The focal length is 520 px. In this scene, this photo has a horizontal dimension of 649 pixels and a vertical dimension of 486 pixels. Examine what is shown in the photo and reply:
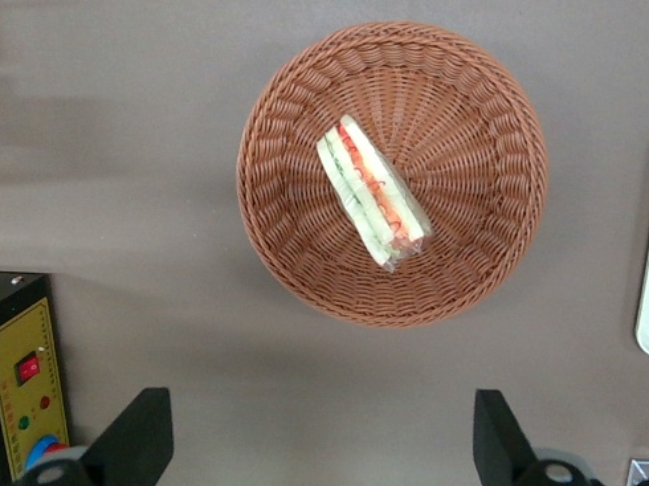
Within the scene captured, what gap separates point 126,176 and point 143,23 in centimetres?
15.8

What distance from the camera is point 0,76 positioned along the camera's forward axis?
21.55 inches

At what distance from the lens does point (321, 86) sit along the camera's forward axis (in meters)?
0.497

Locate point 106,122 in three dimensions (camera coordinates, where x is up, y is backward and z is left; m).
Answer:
(0.126, -0.550, 0.226)

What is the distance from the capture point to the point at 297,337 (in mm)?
603

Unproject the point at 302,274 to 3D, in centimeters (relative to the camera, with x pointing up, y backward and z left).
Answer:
(-3.3, -53.4, 2.2)

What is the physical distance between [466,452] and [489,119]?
1.329 ft

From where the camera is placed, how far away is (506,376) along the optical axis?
59.2cm

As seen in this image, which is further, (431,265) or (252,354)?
(252,354)

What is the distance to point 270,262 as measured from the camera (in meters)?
0.522

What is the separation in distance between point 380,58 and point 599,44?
0.706ft

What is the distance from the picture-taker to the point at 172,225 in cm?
57.7

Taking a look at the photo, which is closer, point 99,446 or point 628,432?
point 99,446

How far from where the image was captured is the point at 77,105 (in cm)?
54.8

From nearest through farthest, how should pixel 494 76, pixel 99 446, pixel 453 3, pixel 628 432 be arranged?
pixel 99 446
pixel 494 76
pixel 453 3
pixel 628 432

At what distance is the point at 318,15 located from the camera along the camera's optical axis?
49.6cm

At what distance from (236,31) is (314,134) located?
4.97 inches

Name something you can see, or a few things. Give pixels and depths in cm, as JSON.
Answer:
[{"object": "sandwich", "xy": [374, 195], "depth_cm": 44.8}, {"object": "reddish-brown wicker basket", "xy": [481, 106], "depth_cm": 48.7}]
